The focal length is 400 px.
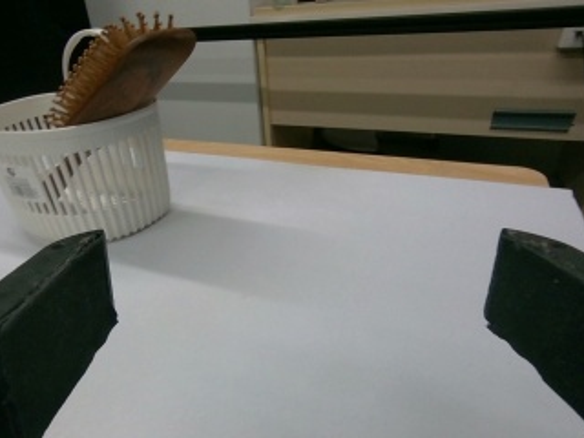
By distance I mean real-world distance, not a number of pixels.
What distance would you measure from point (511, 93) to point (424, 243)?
1.20 meters

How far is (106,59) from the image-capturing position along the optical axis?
0.24 metres

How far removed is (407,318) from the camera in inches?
9.34

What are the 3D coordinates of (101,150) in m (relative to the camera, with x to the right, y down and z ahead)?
(-0.141, -0.051, 0.283)

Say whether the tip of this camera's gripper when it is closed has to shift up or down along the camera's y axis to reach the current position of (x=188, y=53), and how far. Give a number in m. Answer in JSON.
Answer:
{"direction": "up", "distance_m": 0.128}

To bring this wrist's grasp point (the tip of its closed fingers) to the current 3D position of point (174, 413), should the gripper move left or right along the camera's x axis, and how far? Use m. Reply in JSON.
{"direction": "left", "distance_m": 0.057}

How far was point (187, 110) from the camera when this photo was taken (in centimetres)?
163.3

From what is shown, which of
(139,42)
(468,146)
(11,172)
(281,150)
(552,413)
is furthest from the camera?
(468,146)

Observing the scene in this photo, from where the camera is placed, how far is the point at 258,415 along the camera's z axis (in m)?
0.19

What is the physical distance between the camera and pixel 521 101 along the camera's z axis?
1.27 meters

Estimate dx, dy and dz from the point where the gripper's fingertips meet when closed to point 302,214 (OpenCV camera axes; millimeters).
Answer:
(8, -10, 237)

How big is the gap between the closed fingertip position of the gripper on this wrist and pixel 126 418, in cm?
13.9

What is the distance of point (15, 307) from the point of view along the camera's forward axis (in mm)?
59

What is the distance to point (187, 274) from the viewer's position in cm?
28.1

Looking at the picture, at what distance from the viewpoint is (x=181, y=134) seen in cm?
170.3

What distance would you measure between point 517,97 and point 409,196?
1130mm

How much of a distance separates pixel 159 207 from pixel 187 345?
0.16 m

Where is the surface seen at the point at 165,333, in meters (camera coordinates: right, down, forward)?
(-0.076, 0.068, 0.232)

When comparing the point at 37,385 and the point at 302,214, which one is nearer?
the point at 37,385

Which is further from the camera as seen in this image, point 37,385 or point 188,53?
point 188,53

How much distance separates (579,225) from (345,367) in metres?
0.23

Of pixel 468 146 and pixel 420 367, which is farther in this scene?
pixel 468 146

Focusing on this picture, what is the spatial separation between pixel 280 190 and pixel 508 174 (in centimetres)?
26.0

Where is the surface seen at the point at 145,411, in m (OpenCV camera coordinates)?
(-0.072, 0.094, 0.188)

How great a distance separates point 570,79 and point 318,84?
2.470 feet

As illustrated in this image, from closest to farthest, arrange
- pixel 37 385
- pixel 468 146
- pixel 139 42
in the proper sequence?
pixel 37 385
pixel 139 42
pixel 468 146

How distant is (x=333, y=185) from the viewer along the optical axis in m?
0.40
